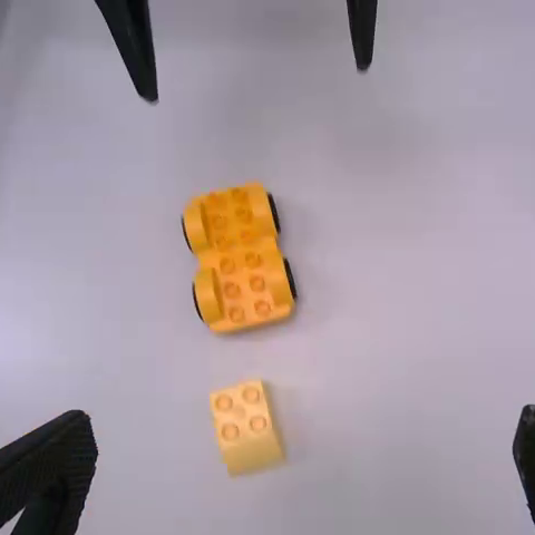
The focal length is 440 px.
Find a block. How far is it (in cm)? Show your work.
Location: (245, 428)
Opposite edges: (234, 386), (257, 470)
Size in the image = √((257 − 234)² + (470 − 386)²) = 87 px
True size ≈ 4.7 cm
Depth = focal length × true size / size in the image = 440 × 4.7 / 87 = 23.8 cm
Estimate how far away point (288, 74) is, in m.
0.345
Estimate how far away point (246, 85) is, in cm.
34.4
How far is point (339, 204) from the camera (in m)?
0.303
